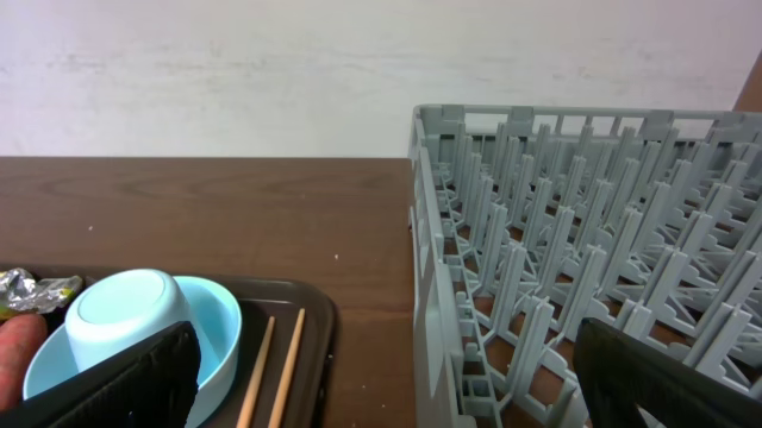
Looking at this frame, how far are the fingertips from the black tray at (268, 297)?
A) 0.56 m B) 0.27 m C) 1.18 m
B
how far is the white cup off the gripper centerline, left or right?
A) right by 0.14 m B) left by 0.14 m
B
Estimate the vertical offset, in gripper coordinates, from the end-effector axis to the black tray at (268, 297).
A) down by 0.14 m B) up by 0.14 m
A
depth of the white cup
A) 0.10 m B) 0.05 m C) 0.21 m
C
